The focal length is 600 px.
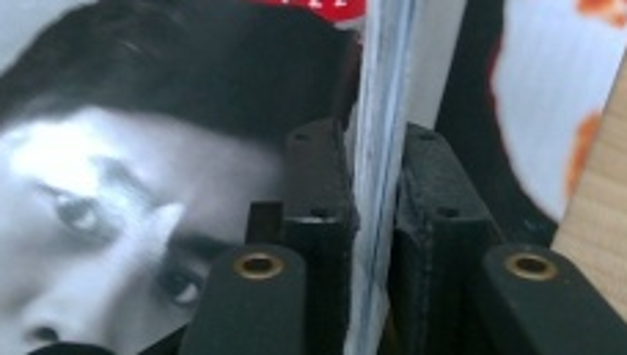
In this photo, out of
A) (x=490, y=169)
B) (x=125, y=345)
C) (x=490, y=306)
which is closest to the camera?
(x=490, y=306)

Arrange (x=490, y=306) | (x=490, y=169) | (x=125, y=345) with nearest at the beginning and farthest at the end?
(x=490, y=306), (x=125, y=345), (x=490, y=169)

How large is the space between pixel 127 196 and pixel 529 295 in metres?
0.101

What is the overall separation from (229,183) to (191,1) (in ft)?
0.210

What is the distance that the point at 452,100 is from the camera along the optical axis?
159 millimetres

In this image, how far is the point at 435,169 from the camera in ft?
0.289

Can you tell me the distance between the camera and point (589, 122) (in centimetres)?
15.4

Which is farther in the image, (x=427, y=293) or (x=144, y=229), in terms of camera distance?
(x=144, y=229)

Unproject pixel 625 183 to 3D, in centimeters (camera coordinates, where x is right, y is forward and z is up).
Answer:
(7.6, 14.6, -0.1)

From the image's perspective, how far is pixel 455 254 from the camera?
0.249 feet

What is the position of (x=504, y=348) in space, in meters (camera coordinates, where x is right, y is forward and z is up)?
(0.020, 0.064, -0.018)

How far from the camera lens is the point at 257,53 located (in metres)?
0.161

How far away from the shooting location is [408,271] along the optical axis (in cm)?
8.0

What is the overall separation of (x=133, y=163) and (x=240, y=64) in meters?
0.039

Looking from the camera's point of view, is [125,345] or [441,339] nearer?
[441,339]

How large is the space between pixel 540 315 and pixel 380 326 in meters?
0.030

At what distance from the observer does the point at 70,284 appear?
0.131m

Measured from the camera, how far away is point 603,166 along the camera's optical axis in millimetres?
148

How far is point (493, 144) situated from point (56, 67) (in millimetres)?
119

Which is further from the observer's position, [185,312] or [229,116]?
[229,116]

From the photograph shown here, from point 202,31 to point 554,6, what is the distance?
0.104 m

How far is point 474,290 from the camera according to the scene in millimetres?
73

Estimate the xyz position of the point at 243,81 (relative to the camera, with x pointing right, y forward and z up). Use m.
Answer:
(-0.018, 0.156, 0.025)
